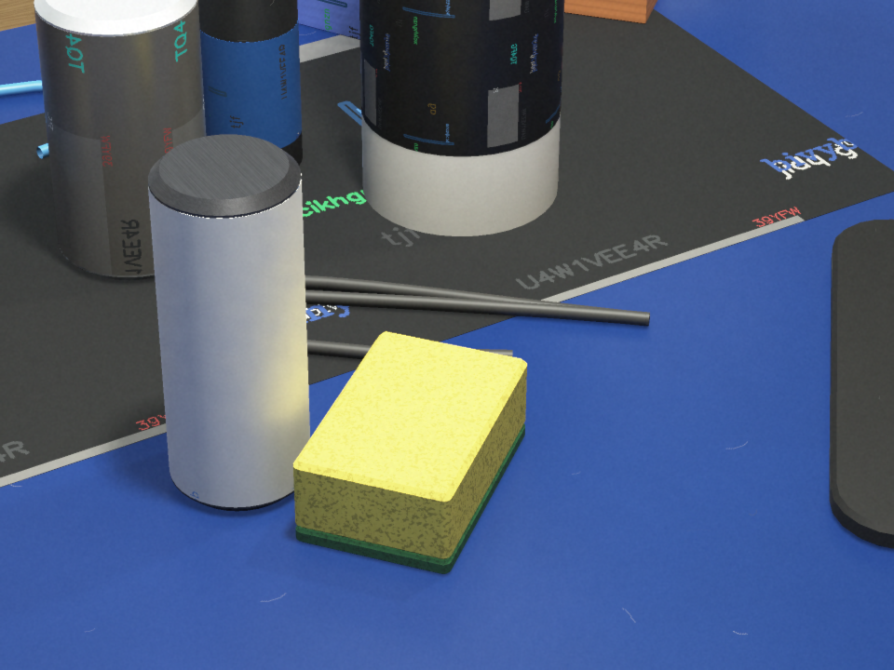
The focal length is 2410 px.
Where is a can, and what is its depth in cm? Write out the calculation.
Location: (231, 318)
Opposite edges: (222, 135), (237, 510)
Apparent size = sqrt((237 - 222)^2 + (510 - 135)^2) = 375 px
Physical size ≈ 13.9 cm
Distance = focal length * physical size / apparent size = 2410 * 13.9 / 375 = 89.3 cm
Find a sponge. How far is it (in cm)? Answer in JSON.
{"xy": [411, 452], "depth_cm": 86.0}
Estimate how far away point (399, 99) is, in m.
1.020
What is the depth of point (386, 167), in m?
1.045
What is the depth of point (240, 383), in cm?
85.2
